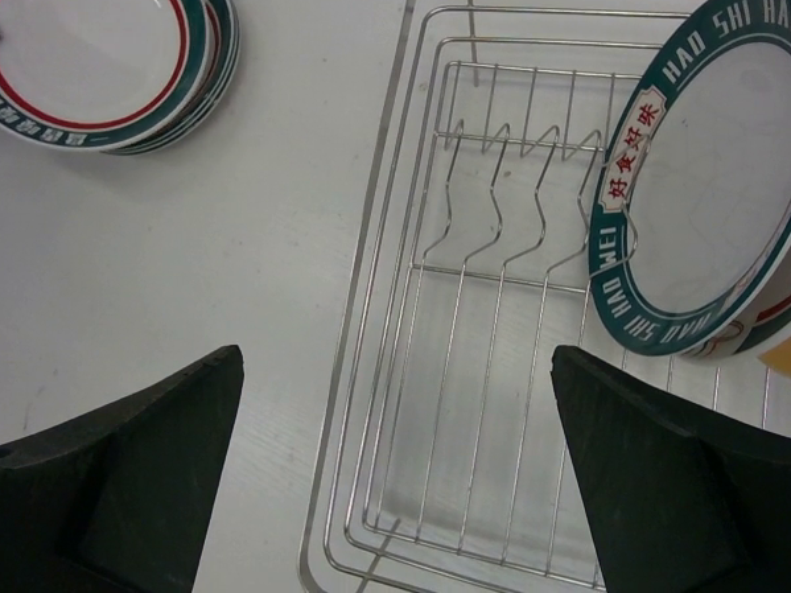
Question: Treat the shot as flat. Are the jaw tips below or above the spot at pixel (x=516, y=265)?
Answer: The jaw tips appear below the spot at pixel (x=516, y=265) in the shot.

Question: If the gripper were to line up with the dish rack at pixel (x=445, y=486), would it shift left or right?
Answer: For the dish rack at pixel (x=445, y=486), it's right.

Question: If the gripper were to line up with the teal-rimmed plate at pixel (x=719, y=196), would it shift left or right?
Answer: For the teal-rimmed plate at pixel (x=719, y=196), it's right.

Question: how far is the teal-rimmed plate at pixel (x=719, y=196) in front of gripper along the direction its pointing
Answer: Close to 12.9 cm.

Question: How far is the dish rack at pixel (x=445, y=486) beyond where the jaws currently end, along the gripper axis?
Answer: 5.8 cm from the fingertips.

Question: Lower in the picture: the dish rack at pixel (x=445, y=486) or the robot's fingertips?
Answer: The dish rack at pixel (x=445, y=486) is lower in the picture.

